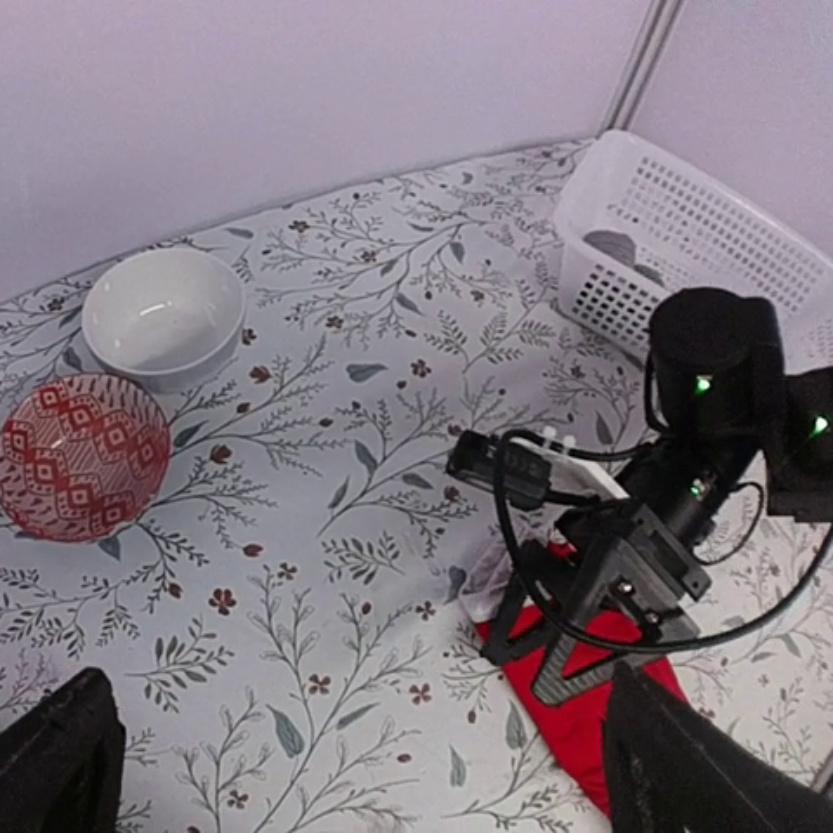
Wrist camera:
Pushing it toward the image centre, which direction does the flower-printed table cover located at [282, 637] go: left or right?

Right

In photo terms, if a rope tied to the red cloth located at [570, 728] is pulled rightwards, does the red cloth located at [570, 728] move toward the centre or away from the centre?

Away from the centre

